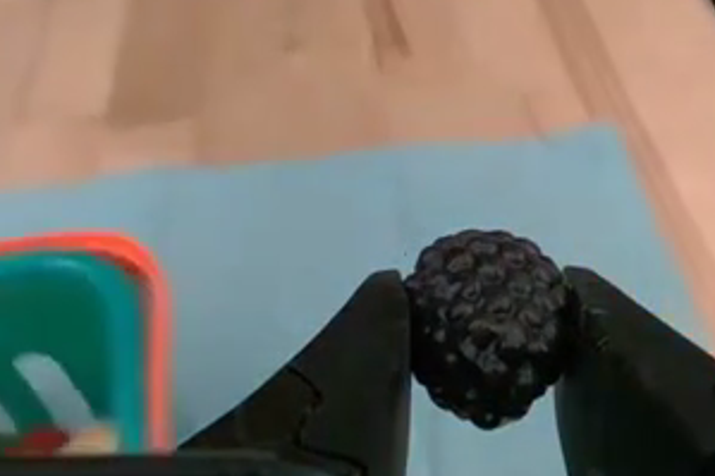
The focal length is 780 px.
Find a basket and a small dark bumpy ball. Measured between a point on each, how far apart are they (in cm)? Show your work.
Basket: at (5, 333), depth ≈ 23.8 cm
Small dark bumpy ball: at (489, 293), depth ≈ 9.4 cm
Gap in the image plane ≈ 13.9 cm
Depth gap = 23.8 − 9.4 = 14.4 cm
Distance = √(gap in the image plane² + depth gap²) = √(13.9² + 14.4²) = 20.0 cm
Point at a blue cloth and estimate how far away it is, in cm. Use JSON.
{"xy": [271, 233], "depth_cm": 33.9}
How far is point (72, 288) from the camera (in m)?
0.219
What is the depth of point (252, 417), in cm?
6.4
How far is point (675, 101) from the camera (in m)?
0.383
